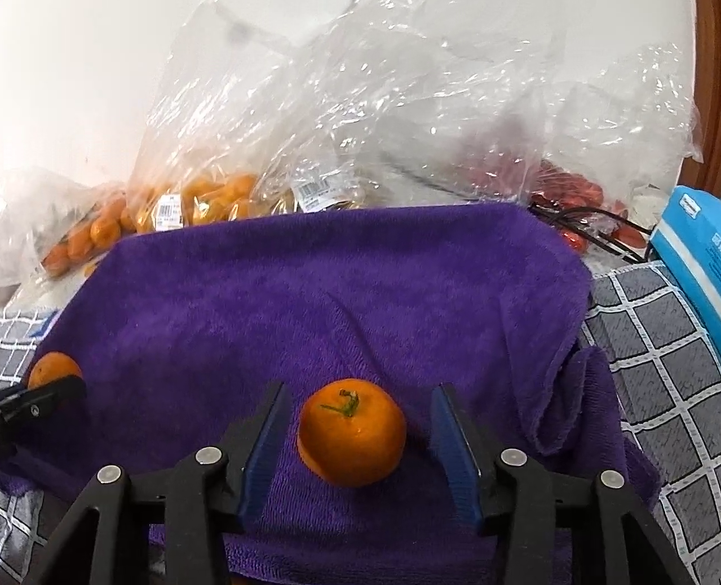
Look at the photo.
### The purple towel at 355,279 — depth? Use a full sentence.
From the viewpoint of this photo, the purple towel at 355,279 is 8.8 in away.

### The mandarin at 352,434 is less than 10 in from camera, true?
yep

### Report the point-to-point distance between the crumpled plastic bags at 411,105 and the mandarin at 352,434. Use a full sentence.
The distance separating the crumpled plastic bags at 411,105 and the mandarin at 352,434 is roughly 7.8 in.

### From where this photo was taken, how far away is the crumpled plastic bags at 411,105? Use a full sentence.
The z-distance from the camera to the crumpled plastic bags at 411,105 is 8.0 in.

